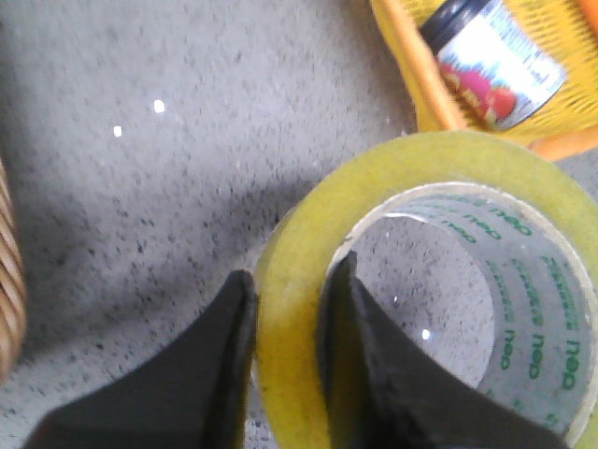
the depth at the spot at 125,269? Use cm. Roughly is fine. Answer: It's 21 centimetres away.
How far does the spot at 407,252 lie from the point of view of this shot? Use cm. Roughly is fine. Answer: Roughly 26 centimetres.
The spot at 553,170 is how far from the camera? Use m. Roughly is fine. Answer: Approximately 0.13 metres.
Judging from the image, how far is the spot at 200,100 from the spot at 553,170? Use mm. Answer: Roughly 175 millimetres.
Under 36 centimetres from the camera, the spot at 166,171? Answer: yes
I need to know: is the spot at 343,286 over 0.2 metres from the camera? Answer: no
